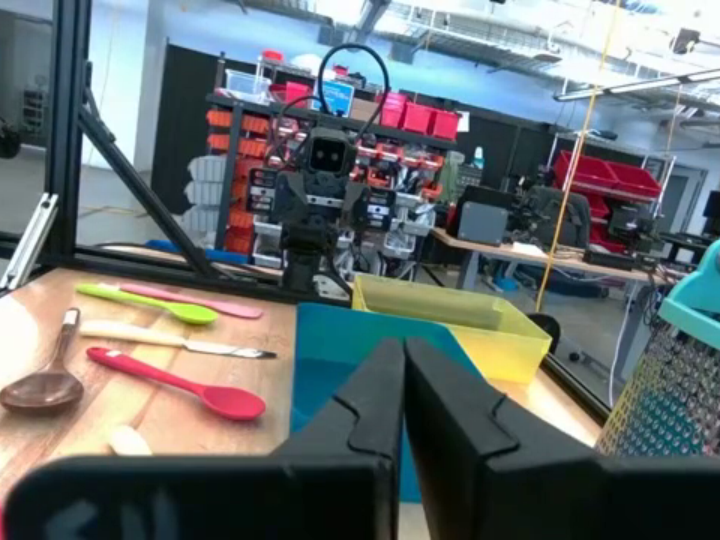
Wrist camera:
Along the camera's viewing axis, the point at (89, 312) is 22.7 in out.
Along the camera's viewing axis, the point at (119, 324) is 21.3 in out.
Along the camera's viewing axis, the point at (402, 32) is 178.1 in out.
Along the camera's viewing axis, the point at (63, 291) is 24.3 in out.
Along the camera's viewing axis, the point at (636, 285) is 116.9 in out.
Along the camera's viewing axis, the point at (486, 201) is 92.5 in out.
